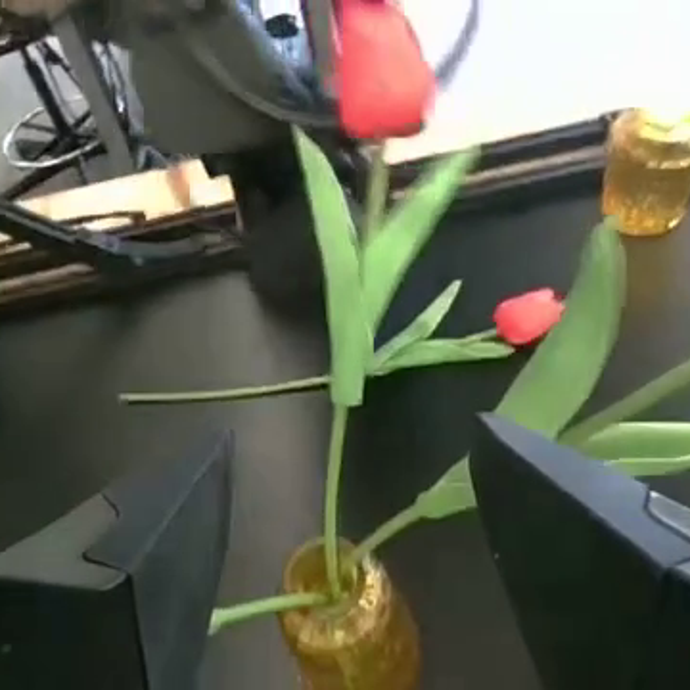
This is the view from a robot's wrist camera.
### Give the along-axis distance from the fingertip plane to the vase at (342, 623). Give it in cm. Format: JSON
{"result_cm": 10.4}

### I'm the arm. In my wrist camera, how far is the vase at (342, 623) above or below where I'm pointing? Give it in cm. Format: JSON Count down as positive.
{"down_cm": 14.6}

